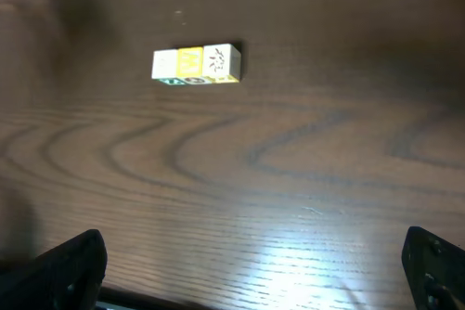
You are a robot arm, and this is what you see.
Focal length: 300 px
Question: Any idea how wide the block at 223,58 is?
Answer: 3.8 cm

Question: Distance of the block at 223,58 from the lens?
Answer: 28.9 cm

